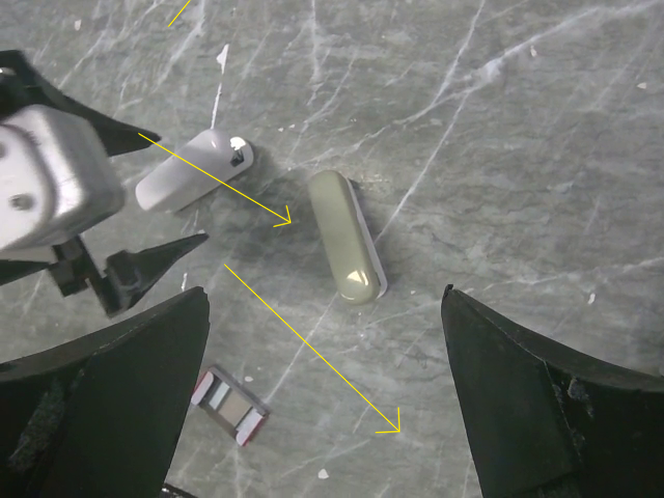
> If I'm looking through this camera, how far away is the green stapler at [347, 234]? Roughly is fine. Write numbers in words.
Twelve inches
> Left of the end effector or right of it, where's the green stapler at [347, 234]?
Right
